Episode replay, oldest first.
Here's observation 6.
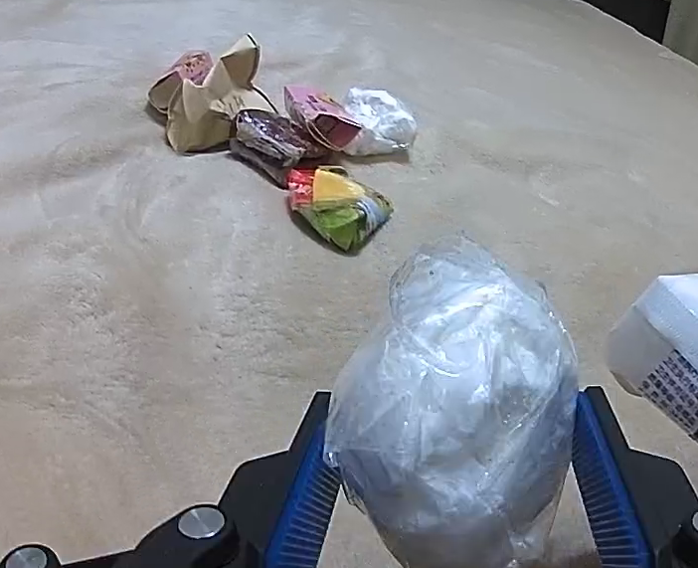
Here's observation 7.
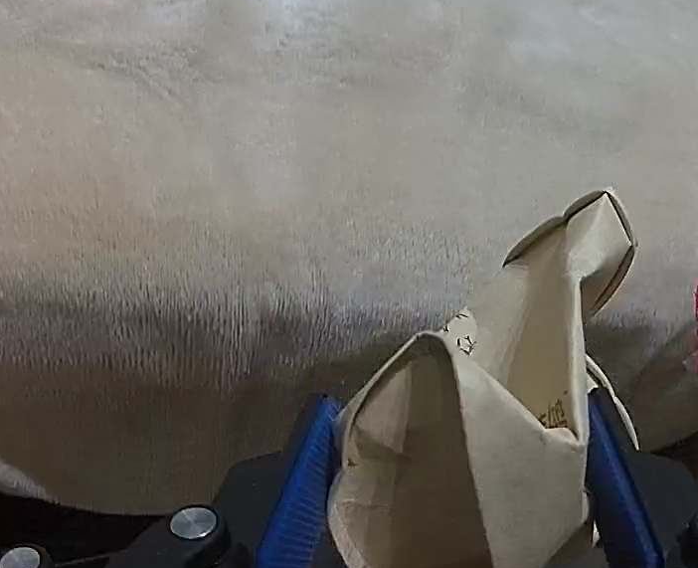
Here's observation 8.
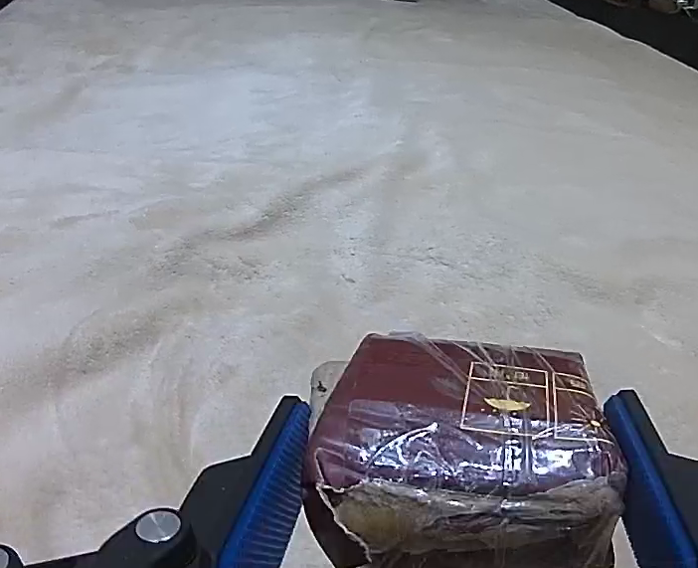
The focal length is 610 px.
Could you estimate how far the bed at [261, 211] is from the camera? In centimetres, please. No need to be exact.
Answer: roughly 42 cm
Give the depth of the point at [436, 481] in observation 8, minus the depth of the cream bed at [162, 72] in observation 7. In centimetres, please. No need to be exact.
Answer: -13 cm
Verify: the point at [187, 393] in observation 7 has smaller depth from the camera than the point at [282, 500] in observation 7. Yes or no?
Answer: no
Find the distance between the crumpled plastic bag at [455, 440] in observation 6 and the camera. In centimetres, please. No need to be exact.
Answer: roughly 9 cm
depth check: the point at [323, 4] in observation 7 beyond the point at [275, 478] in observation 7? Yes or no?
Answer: yes
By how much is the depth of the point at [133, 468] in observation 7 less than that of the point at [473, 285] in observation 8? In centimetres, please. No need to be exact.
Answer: 13 cm
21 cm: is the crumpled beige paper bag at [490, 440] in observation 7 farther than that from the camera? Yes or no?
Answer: no
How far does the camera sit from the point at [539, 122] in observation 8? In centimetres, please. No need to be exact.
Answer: roughly 64 cm
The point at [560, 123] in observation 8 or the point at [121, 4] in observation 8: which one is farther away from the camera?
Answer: the point at [121, 4] in observation 8
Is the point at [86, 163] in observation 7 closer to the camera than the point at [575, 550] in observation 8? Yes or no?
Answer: no
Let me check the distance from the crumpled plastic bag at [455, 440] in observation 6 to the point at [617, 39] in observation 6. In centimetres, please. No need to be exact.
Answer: roughly 110 cm
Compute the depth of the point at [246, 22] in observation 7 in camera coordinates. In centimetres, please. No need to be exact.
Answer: roughly 26 cm
